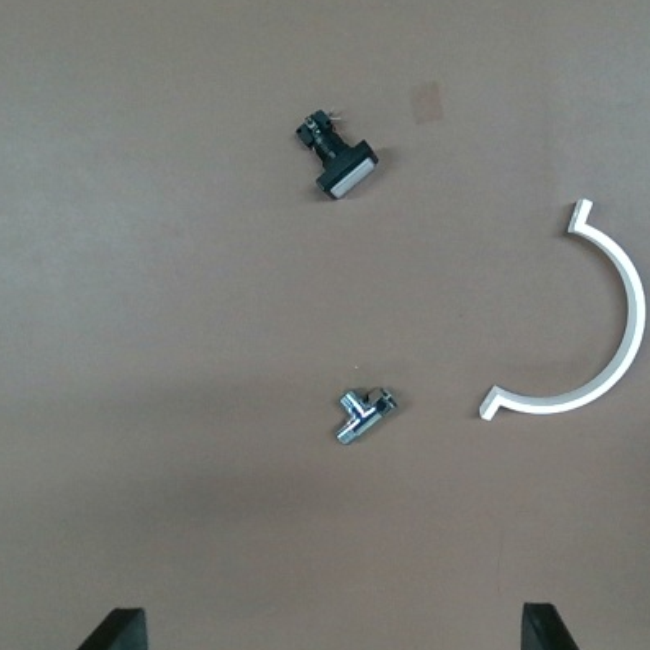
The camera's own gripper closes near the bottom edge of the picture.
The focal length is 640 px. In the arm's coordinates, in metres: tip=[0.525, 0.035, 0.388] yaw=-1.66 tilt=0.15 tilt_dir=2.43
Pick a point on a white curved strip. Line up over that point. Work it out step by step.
White curved strip: at (498, 398)
Spot straight below the gripper: (406, 357)
Gap right in the image ~ 0.078 m
Gap up in the image ~ -0.032 m
Image right, in the arm's axes = (cos(yaw), sin(yaw)) = (cos(-1.66), sin(-1.66)) = (-0.089, -0.996)
Image up, in the arm's axes = (-sin(yaw), cos(yaw)) = (0.996, -0.089)
Move = gap right * image right + gap up * image up = 0.078 * (-0.089, -0.996) + (-0.032) * (0.996, -0.089) = (-0.039, -0.075) m
New position = tip + move = (0.525, 0.035) + (-0.039, -0.075) = (0.486, -0.040) m
Length of the move = sqrt((-0.039)**2 + (-0.075)**2) = 0.085 m
Lined up already (within 0.02 m)? 0.085 >= 0.02, so no
